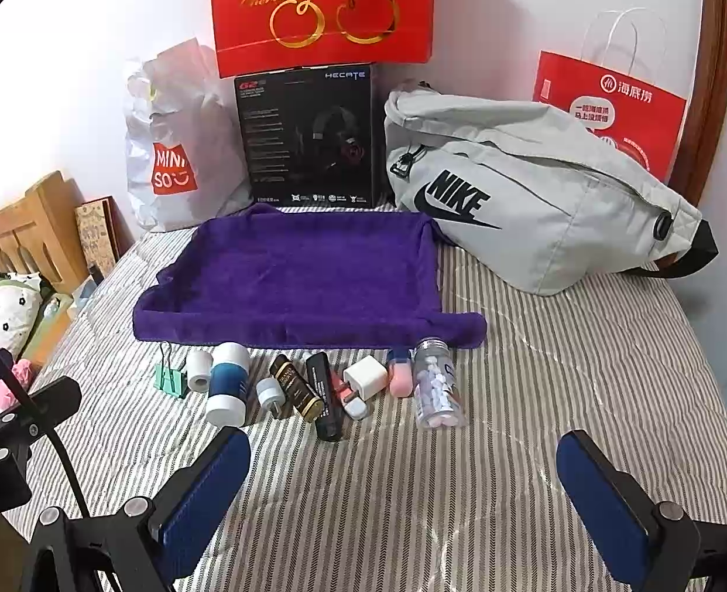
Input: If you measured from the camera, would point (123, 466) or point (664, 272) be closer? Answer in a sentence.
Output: Point (123, 466) is closer to the camera.
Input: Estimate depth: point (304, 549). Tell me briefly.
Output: Depth: 8.2 inches.
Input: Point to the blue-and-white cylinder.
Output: (229, 391)
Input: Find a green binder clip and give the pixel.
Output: (170, 378)
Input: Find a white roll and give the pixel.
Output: (199, 370)
